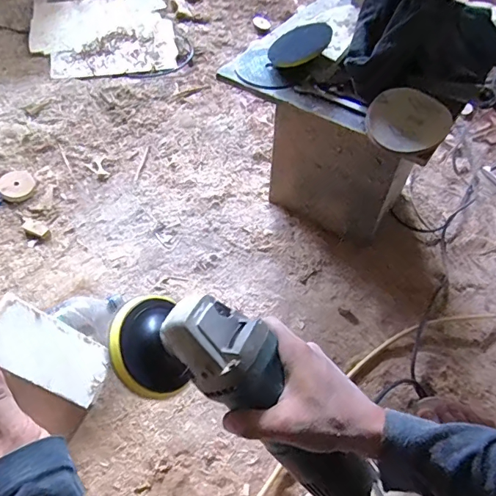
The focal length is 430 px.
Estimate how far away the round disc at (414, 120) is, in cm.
53.1
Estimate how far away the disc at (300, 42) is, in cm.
61.1
